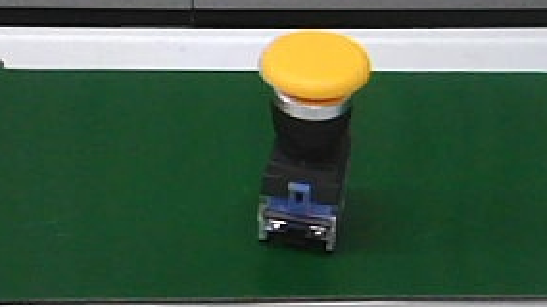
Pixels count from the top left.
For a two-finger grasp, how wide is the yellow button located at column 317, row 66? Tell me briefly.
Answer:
Roughly 3.7 centimeters.
